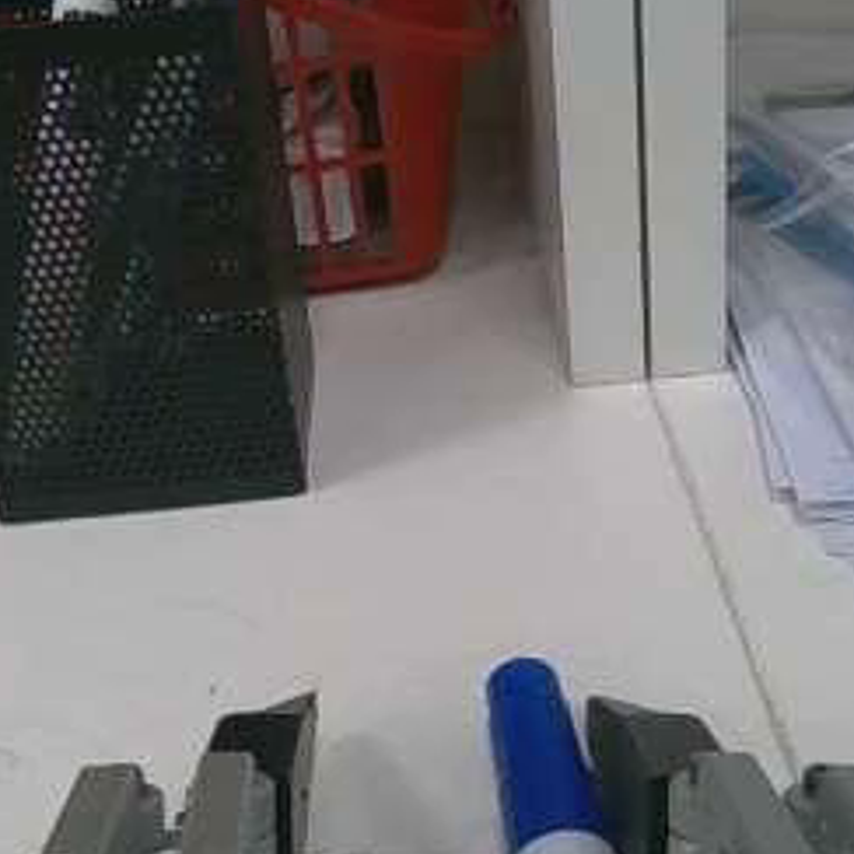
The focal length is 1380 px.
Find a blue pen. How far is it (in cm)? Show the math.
Position in the image: (551, 806)
Edge pixels: (498, 781), (581, 755)
Apparent span = √((581 − 498)² + (781 − 755)²) = 87 px
Real span ≈ 1.2 cm
Depth = focal length × real span / apparent span = 1380 × 1.2 / 87 = 19.0 cm
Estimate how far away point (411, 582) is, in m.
0.277
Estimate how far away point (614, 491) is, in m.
0.299
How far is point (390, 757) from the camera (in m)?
0.232
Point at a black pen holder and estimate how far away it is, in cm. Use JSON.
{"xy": [92, 159], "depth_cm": 27.5}
